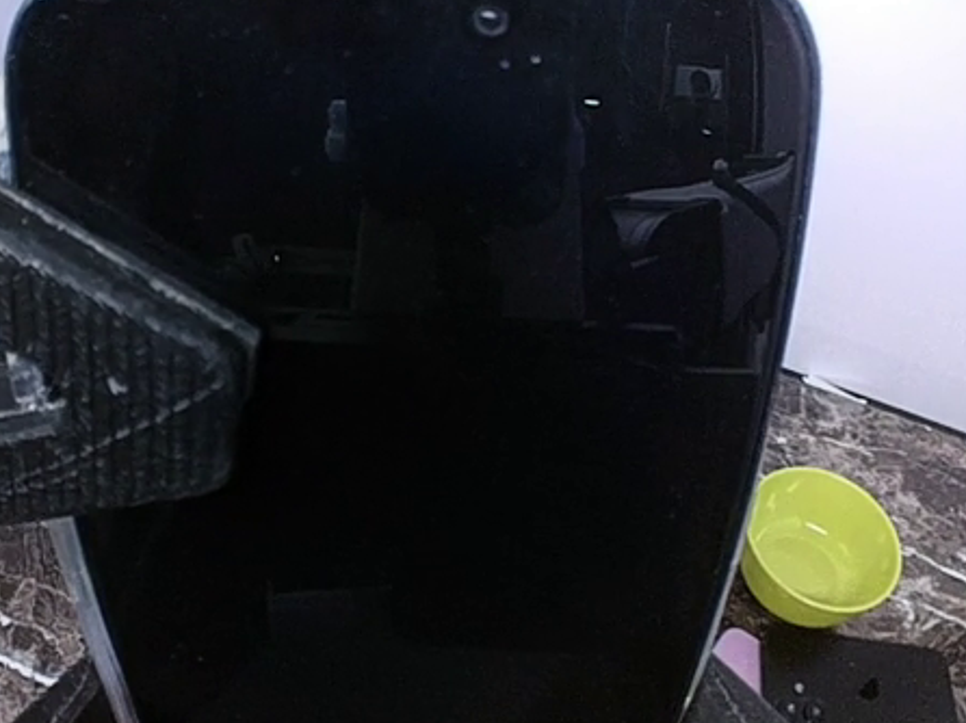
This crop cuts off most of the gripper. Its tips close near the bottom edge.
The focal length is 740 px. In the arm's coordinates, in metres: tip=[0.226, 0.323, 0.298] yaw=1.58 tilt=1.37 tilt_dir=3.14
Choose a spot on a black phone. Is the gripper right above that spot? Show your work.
Black phone: at (843, 689)
Where the gripper would land: (396, 701)
Gap right in the picture ≈ 0.279 m
Gap up in the picture ≈ 0.105 m
Picture right, in the arm's axes = (cos(yaw), sin(yaw)) = (cos(1.58), sin(1.58)) = (-0.009, 1.000)
Picture up, in the arm's axes = (-sin(yaw), cos(yaw)) = (-1.000, -0.009)
Move = gap right × picture right + gap up × picture up = 0.279 × (-0.009, 1.000) + 0.105 × (-1.000, -0.009) = (-0.108, 0.278) m
Goal = tip + move = (0.226, 0.323) + (-0.108, 0.278) = (0.118, 0.601) m
Distance to move = √((-0.108)² + 0.278²) = 0.298 m
Lined up (within 0.02 m)? 0.298 ≥ 0.02, so no
